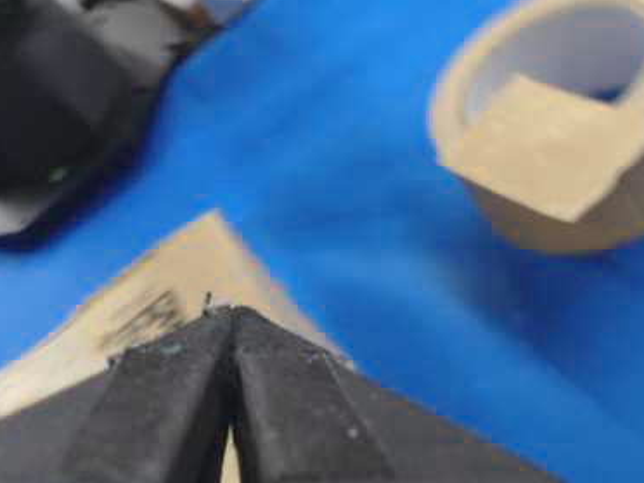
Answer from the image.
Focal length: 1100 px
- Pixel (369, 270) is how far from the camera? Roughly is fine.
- 48 cm.
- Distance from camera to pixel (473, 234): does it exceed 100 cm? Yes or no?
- No.
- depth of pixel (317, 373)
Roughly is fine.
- 11 cm.
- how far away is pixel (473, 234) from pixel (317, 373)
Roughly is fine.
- 35 cm.
